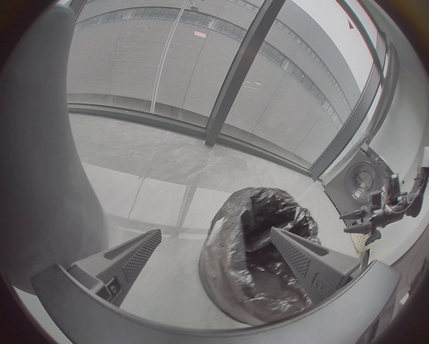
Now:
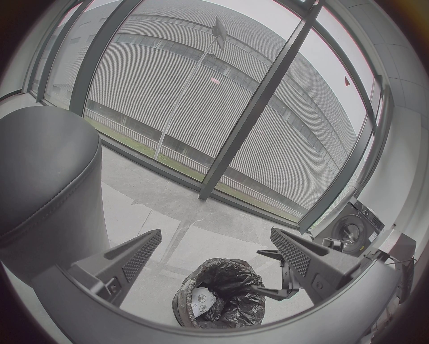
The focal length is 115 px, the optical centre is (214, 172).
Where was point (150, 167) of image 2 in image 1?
[144, 120]
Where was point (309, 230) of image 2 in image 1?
[320, 177]
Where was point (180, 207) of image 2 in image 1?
[186, 154]
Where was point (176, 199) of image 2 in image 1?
[179, 147]
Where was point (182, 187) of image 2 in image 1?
[184, 135]
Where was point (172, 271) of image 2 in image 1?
[189, 225]
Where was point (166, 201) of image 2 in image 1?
[168, 149]
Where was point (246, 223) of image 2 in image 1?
[260, 167]
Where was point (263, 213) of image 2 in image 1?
[275, 157]
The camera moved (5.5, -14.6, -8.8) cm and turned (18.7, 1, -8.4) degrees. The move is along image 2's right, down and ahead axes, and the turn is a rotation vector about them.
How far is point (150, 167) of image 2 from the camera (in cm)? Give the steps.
Same point in image 1: (144, 120)
Lens distortion: too large to triangulate
Depth by eye ≈ 85.5 cm
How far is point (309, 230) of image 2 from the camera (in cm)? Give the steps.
Same point in image 1: (320, 177)
Lens distortion: too large to triangulate
Depth by eye ≈ 130.6 cm
